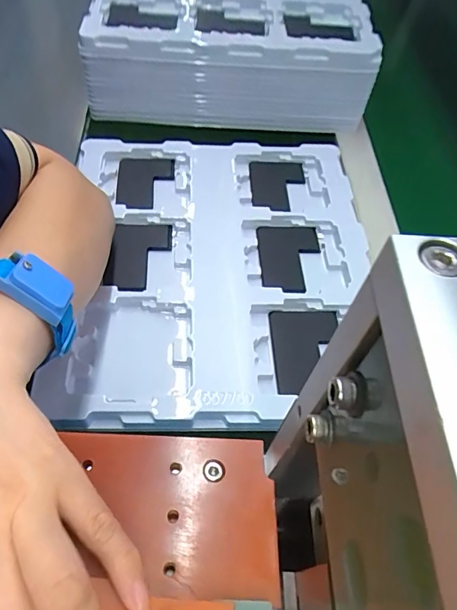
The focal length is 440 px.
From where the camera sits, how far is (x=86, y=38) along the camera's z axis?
46.9 centimetres

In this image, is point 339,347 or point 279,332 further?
point 279,332

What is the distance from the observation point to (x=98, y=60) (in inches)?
19.22

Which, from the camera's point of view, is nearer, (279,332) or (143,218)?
(279,332)

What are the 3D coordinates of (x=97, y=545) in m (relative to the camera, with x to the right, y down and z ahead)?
(-0.047, 0.086, 0.150)

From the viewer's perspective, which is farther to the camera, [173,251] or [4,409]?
[173,251]

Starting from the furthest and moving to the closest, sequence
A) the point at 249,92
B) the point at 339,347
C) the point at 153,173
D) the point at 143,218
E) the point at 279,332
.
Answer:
1. the point at 249,92
2. the point at 153,173
3. the point at 143,218
4. the point at 279,332
5. the point at 339,347

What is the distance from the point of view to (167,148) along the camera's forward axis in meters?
0.490

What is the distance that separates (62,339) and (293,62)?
407 millimetres

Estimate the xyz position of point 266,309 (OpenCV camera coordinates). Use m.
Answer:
(0.031, 0.005, 0.374)

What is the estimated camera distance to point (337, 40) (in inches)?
19.23

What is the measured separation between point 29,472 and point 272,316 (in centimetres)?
25.6

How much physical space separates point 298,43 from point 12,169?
0.349 m

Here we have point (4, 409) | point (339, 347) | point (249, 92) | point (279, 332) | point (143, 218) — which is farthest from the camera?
point (249, 92)

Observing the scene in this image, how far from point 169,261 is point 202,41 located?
277 mm

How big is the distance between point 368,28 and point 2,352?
0.537 metres

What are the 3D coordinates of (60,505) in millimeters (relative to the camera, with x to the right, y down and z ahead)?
(-61, 73, 152)

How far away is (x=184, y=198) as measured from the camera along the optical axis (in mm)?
455

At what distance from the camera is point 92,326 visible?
0.348m

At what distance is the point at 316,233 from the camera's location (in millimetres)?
443

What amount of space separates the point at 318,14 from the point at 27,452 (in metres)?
0.601

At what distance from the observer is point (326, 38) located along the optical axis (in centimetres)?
48.7

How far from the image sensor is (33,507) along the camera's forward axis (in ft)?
0.474
